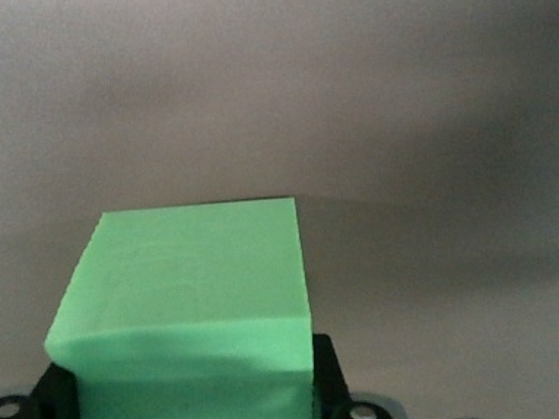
Estimate how far from the lens the green block at (189,354) is. -> Roughly 0.13 meters
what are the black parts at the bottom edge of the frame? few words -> the gripper's fingers
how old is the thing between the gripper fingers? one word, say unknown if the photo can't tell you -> Unknown
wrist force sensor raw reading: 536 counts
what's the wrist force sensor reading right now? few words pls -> 536 counts
Pixel (221,66) and pixel (475,415): how much farther off is the second one? -> Roughly 0.07 meters
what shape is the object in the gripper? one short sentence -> It's a box-like block with flat faces.
